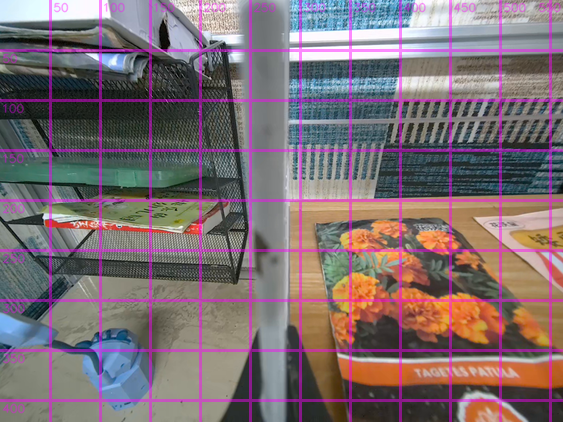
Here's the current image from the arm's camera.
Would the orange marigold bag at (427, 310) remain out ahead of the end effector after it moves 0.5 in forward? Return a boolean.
True
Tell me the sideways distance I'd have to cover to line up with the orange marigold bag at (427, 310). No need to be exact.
3 in right
